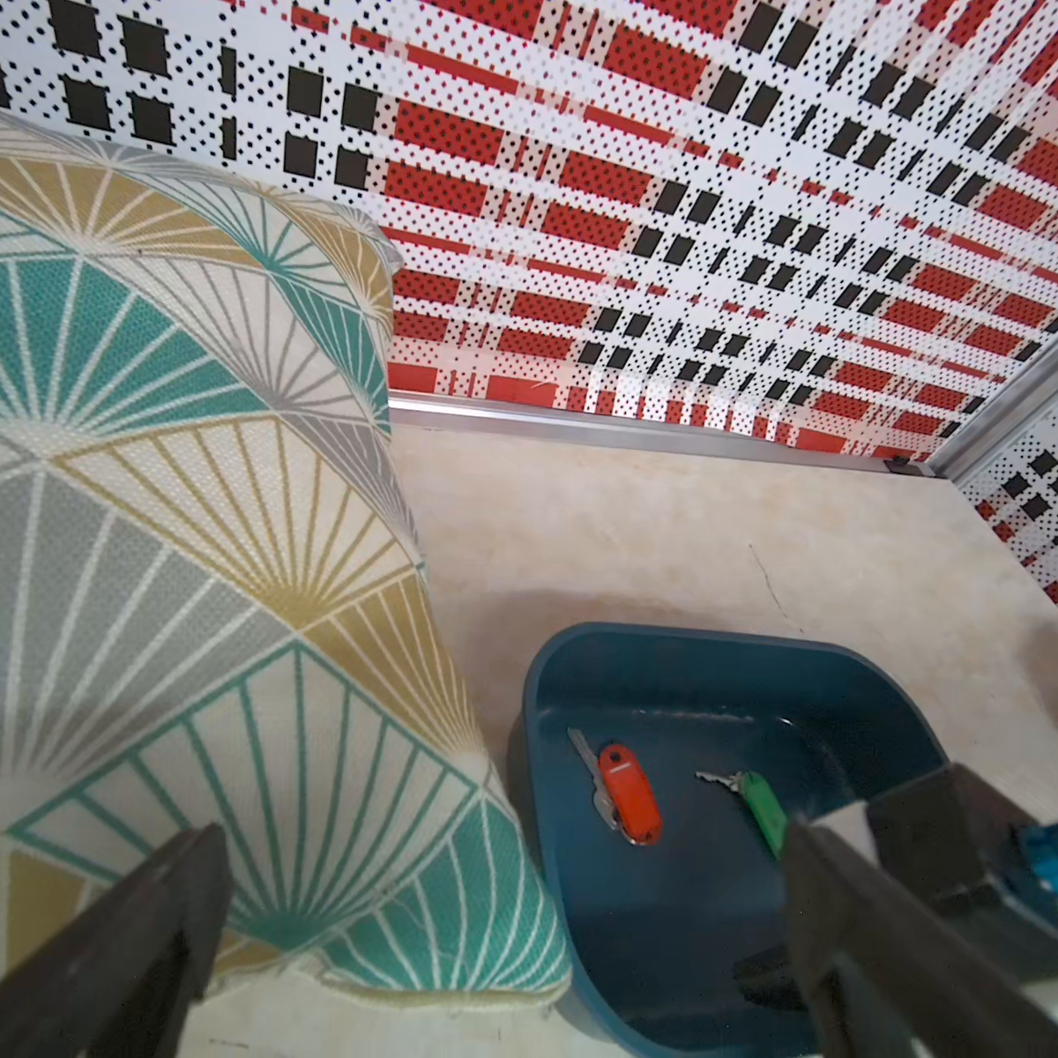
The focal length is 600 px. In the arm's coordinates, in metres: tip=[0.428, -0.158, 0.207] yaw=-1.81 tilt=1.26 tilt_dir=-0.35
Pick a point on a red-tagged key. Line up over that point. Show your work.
Red-tagged key: at (622, 773)
Spot straight below the gripper: (380, 982)
Offset right in the image ≈ 0.131 m
Offset up in the image ≈ 0.103 m
Image right, in the arm's axes = (cos(yaw), sin(yaw)) = (cos(-1.81), sin(-1.81)) = (-0.237, -0.972)
Image up, in the arm's axes = (-sin(yaw), cos(yaw)) = (0.972, -0.237)
Move = offset right × image right + offset up × image up = 0.131 × (-0.237, -0.972) + 0.103 × (0.972, -0.237) = (0.069, -0.152) m
Goal = tip + move = (0.428, -0.158) + (0.069, -0.152) = (0.497, -0.310) m
Length of the move = √(0.069² + (-0.152)²) = 0.167 m
Lined up already (within 0.02 m)? 0.167 ≥ 0.02, so no
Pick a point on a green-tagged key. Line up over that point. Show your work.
Green-tagged key: at (746, 784)
Spot straight below the gripper: (380, 982)
Offset right in the image ≈ 0.211 m
Offset up in the image ≈ 0.108 m
Image right, in the arm's axes = (cos(yaw), sin(yaw)) = (cos(-1.81), sin(-1.81)) = (-0.237, -0.972)
Image up, in the arm's axes = (-sin(yaw), cos(yaw)) = (0.972, -0.237)
Move = offset right × image right + offset up × image up = 0.211 × (-0.237, -0.972) + 0.108 × (0.972, -0.237) = (0.055, -0.231) m
Goal = tip + move = (0.428, -0.158) + (0.055, -0.231) = (0.483, -0.389) m
Length of the move = √(0.055² + (-0.231)²) = 0.237 m
Lined up already (within 0.02 m)? 0.237 ≥ 0.02, so no
